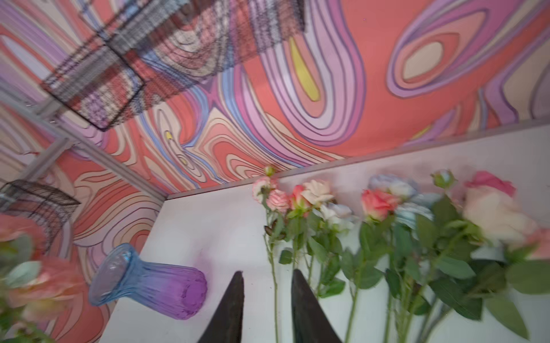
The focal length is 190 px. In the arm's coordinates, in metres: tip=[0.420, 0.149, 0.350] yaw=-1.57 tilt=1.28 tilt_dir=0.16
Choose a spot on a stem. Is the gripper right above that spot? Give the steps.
Stem: at (352, 313)
Going straight down, the gripper lands at: (357, 341)
Gap right in the picture ≈ 0.003 m
Gap up in the picture ≈ 0.034 m
Picture right, in the arm's axes = (cos(yaw), sin(yaw)) = (cos(-1.57), sin(-1.57)) = (0.001, -1.000)
Picture up, in the arm's axes = (-sin(yaw), cos(yaw)) = (1.000, 0.001)
Move = gap right * picture right + gap up * picture up = 0.003 * (0.001, -1.000) + 0.034 * (1.000, 0.001) = (0.034, -0.003) m
Target = tip + move = (0.420, 0.149) + (0.034, -0.003) = (0.454, 0.146) m
Length of the move = sqrt(0.034^2 + (-0.003)^2) = 0.034 m
Lined up (within 0.02 m)? 0.034 >= 0.02, so no
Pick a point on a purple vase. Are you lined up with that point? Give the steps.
Purple vase: at (167, 287)
Going straight down, the gripper lands at: (357, 341)
Gap right in the picture ≈ -0.339 m
Gap up in the picture ≈ 0.089 m
Picture right, in the arm's axes = (cos(yaw), sin(yaw)) = (cos(-1.57), sin(-1.57)) = (0.001, -1.000)
Picture up, in the arm's axes = (-sin(yaw), cos(yaw)) = (1.000, 0.001)
Move = gap right * picture right + gap up * picture up = -0.339 * (0.001, -1.000) + 0.089 * (1.000, 0.001) = (0.089, 0.339) m
Target = tip + move = (0.420, 0.149) + (0.089, 0.339) = (0.509, 0.488) m
Length of the move = sqrt(0.089^2 + 0.339^2) = 0.350 m
Lined up (within 0.02 m)? 0.350 >= 0.02, so no
